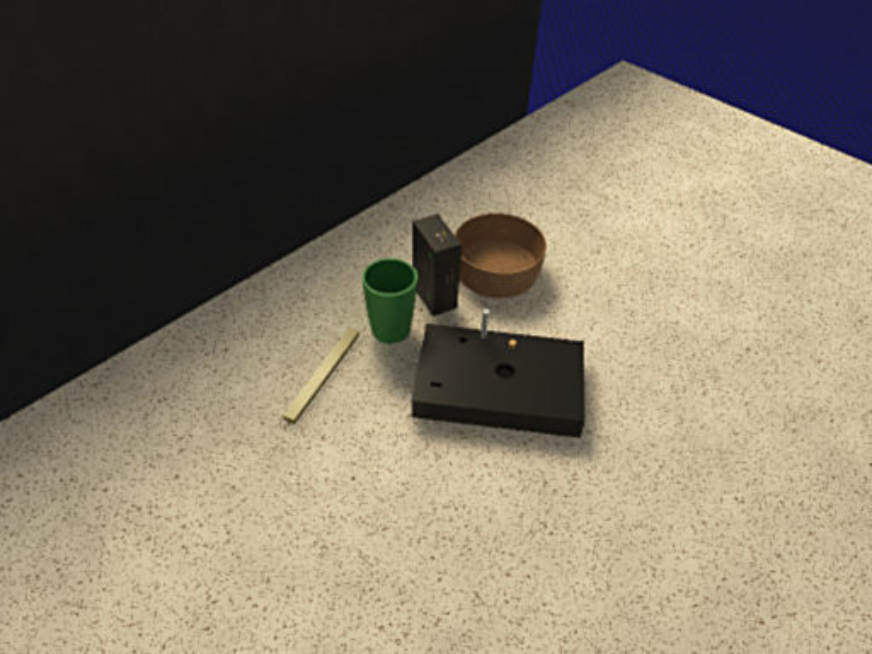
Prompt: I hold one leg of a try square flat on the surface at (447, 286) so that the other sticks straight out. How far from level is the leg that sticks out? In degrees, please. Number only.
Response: 0

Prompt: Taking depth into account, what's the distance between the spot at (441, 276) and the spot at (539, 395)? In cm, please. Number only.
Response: 17.0

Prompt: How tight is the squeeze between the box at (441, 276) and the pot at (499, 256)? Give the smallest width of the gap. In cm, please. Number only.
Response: 1.9

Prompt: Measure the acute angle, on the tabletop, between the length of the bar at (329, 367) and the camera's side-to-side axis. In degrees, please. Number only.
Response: 65

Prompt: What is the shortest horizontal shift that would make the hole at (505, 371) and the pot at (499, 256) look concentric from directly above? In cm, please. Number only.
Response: 18.2

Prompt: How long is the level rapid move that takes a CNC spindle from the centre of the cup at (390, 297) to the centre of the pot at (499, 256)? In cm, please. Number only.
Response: 16.0

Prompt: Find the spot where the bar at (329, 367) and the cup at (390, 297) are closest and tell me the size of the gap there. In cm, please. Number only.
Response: 1.2

